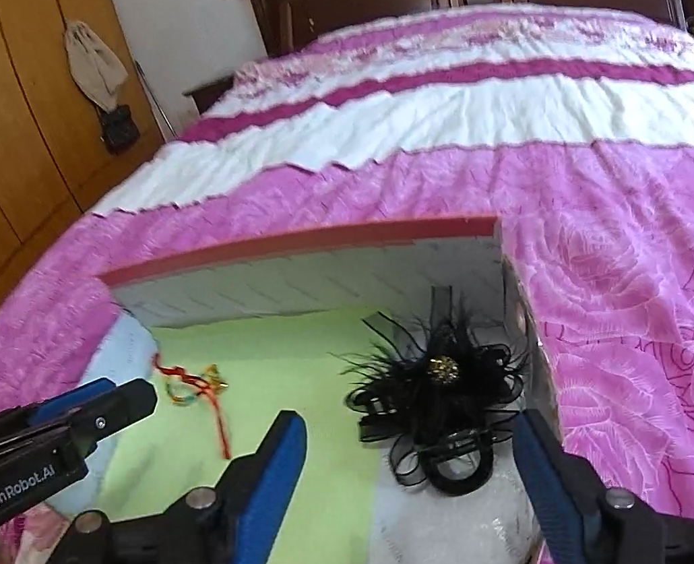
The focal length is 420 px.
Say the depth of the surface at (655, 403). 15.3 centimeters
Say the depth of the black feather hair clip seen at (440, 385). 17.0 centimeters
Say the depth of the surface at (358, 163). 46.0 centimeters
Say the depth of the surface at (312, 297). 24.3 centimeters
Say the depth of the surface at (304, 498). 18.6 centimeters
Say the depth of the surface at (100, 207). 65.0 centimeters
